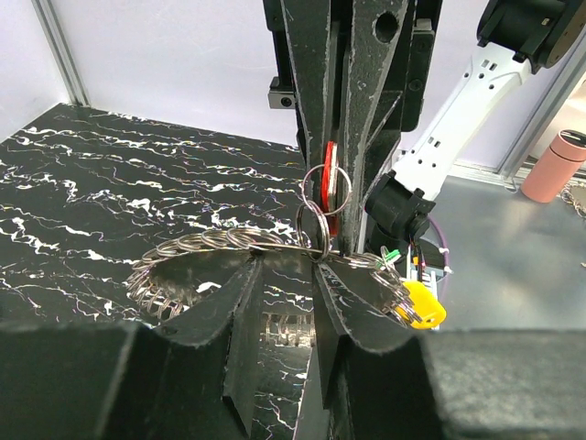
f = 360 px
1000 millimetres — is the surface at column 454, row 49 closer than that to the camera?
Yes
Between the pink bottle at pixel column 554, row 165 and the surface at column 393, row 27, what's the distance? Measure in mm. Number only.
708
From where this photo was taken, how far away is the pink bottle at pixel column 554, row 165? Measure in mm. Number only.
662
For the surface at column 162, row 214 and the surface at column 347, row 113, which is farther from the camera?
surface at column 162, row 214
